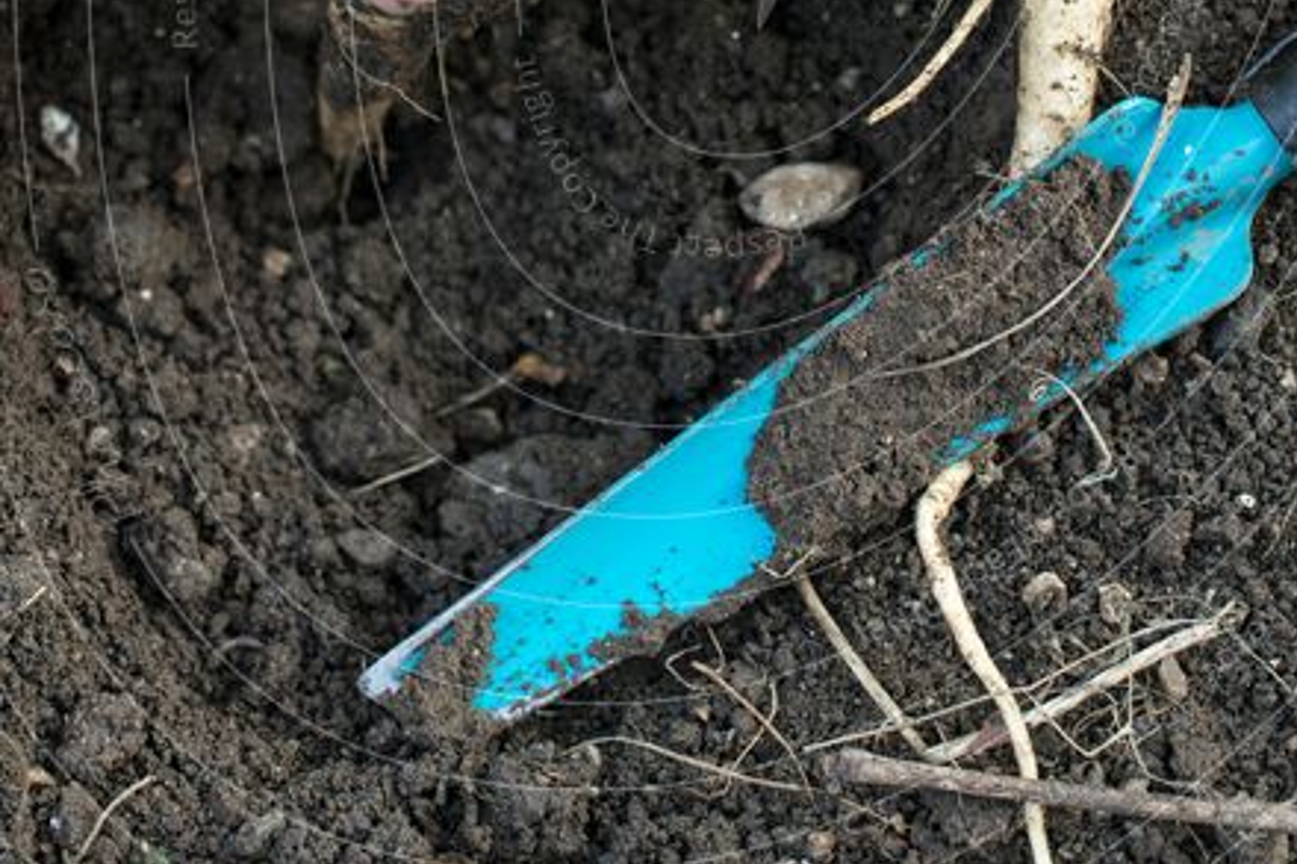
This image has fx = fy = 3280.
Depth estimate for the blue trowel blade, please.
589 mm.
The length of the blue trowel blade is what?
189 mm.
